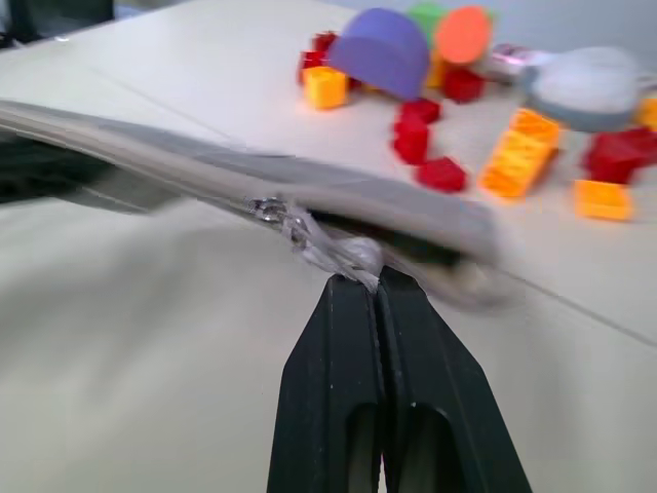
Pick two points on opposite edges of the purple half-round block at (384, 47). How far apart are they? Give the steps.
True size ≈ 8.8 cm
Endpoints: (344, 31), (429, 67)
Size in the image = sqrt((429 - 344)^2 + (67 - 31)^2) = 92 px
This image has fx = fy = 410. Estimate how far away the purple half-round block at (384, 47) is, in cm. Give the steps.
Depth = focal length * true size / size in the image = 410 * 8.8 / 92 = 39.2 cm
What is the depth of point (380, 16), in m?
0.37
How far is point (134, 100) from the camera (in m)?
0.44
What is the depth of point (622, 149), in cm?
30.2
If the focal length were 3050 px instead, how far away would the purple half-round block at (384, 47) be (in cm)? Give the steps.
Depth = focal length * true size / size in the image = 3050 * 8.8 / 92 = 291.7 cm
